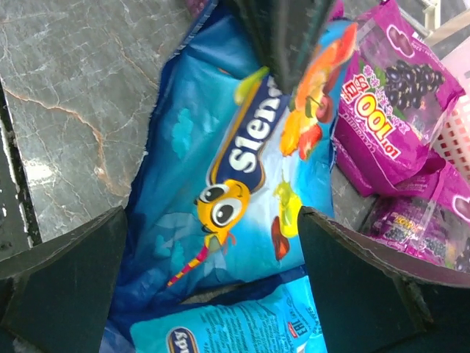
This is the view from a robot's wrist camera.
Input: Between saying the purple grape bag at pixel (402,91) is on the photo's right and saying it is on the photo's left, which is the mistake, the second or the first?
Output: the second
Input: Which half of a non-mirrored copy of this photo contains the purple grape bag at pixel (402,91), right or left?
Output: right
